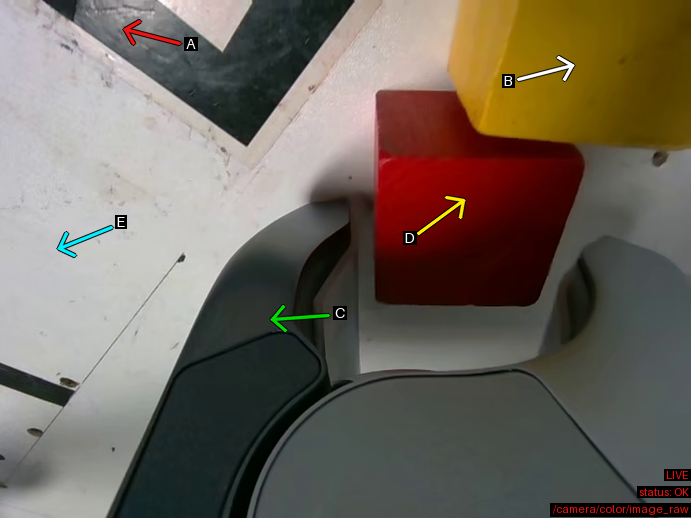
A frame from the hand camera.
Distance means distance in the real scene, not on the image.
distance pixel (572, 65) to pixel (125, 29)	102 mm
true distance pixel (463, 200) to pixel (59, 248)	142 mm
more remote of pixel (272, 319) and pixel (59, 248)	pixel (59, 248)
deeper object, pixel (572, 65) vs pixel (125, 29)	pixel (125, 29)
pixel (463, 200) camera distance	90 mm
